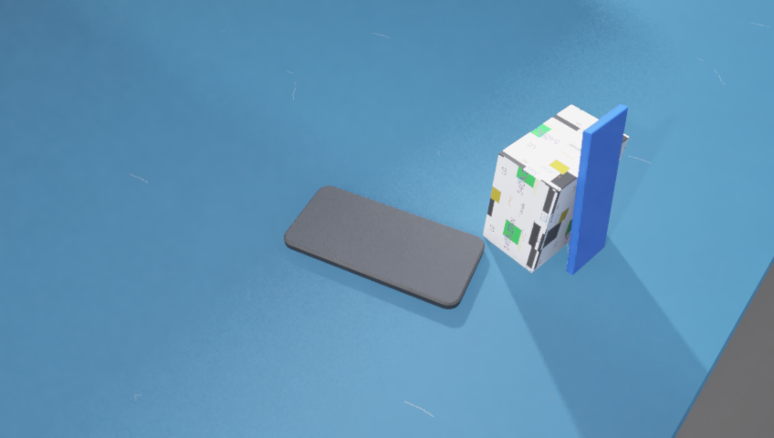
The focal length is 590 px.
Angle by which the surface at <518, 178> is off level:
90 degrees
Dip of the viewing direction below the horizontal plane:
48 degrees
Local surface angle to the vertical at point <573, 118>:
90 degrees
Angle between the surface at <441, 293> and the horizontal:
0 degrees
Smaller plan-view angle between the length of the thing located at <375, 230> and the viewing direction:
65 degrees
